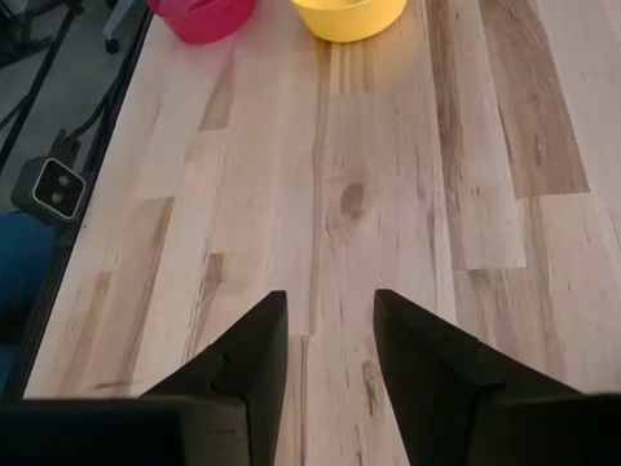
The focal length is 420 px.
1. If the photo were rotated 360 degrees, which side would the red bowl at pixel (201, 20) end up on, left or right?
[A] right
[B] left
[B]
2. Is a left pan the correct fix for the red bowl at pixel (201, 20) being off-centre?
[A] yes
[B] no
[A]
